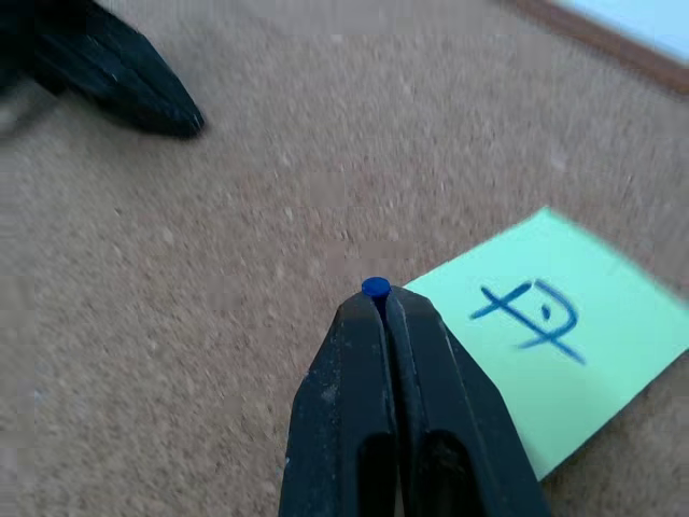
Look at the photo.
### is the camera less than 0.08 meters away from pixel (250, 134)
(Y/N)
N

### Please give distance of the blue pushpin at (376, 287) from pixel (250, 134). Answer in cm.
9.6

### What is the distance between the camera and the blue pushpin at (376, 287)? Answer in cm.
10.4

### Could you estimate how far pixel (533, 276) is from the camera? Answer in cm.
12.1

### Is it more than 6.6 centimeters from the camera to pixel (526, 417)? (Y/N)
Y

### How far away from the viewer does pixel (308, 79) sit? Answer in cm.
18.6

